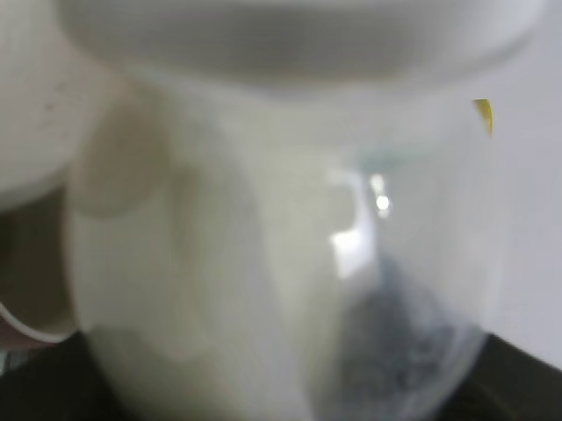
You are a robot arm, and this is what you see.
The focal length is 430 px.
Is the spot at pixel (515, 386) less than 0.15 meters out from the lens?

yes

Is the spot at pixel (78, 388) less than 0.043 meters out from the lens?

no

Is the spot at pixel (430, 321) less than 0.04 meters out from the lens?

no

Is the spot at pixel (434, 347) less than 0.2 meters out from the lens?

yes

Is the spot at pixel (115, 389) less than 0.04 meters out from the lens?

no

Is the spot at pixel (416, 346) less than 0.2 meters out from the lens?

yes

